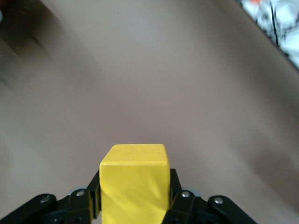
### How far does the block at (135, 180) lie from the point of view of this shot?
130 mm

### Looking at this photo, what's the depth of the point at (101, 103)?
545 mm

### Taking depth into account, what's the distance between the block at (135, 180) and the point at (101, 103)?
443 mm

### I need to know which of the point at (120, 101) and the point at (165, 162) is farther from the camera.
The point at (120, 101)

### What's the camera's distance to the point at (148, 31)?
504 mm

